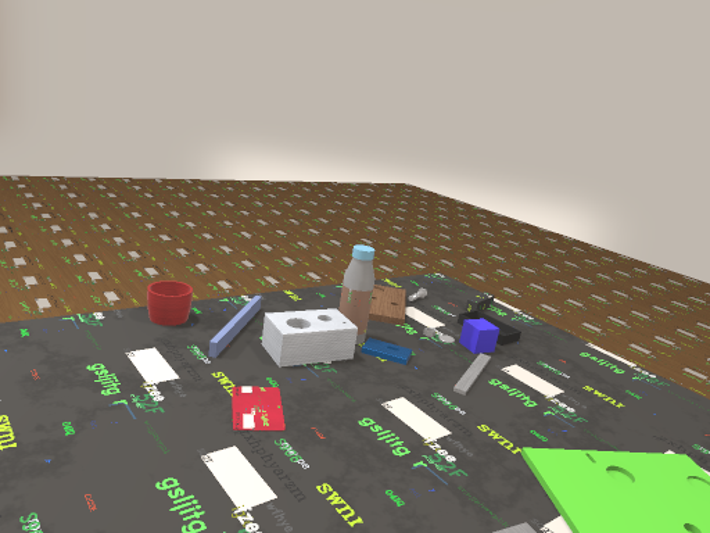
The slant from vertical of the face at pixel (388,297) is 89°.
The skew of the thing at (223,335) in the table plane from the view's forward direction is 7°.
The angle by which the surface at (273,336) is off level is 89°.
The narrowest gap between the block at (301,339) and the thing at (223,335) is 40 mm.
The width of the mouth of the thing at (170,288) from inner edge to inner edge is 54 mm.
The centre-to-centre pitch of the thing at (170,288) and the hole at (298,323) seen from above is 195 mm.
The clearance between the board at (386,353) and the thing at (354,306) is 7 mm.
